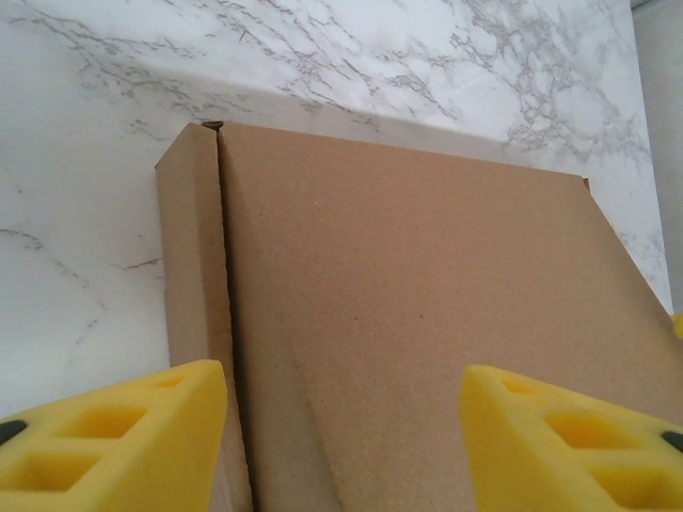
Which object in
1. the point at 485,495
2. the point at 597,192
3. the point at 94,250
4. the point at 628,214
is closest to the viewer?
the point at 485,495

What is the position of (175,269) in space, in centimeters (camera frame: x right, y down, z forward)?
(-6.0, 0.6, 15.1)

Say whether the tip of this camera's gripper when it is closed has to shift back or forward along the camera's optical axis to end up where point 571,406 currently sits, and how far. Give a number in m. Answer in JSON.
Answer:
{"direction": "back", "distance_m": 0.025}

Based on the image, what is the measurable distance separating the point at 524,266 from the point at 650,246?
0.452 m

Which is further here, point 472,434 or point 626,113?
point 626,113

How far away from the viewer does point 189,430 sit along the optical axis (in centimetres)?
7.4

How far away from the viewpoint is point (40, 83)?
0.146 meters

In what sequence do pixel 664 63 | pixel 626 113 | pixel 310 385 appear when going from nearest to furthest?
1. pixel 310 385
2. pixel 626 113
3. pixel 664 63

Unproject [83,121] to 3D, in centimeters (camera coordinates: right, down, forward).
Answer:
(-9.5, -4.9, 15.3)

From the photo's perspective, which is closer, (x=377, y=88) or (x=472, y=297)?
(x=472, y=297)

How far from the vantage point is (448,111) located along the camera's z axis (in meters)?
0.293

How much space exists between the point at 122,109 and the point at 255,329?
0.345 feet

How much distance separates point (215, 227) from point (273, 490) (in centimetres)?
8.0

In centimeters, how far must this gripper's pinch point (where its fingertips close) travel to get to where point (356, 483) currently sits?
3.5

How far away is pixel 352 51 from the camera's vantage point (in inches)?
9.51

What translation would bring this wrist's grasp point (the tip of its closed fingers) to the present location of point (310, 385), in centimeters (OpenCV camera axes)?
(-0.9, 0.7, 2.0)

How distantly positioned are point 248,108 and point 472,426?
0.546 feet

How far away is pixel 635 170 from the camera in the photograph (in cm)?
52.6

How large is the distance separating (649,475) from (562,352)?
140 mm

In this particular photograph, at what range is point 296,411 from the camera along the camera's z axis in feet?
0.377

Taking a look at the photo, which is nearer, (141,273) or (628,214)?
(141,273)

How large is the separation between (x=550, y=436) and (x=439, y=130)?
25.0 centimetres

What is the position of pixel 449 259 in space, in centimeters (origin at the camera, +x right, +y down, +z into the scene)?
(4.5, 0.2, 17.0)

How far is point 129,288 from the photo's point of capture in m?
0.156

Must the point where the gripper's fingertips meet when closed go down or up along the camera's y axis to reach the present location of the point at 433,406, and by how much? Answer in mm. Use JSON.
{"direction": "down", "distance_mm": 20}

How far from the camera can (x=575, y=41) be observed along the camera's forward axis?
451mm

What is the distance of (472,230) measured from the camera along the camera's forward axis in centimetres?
18.7
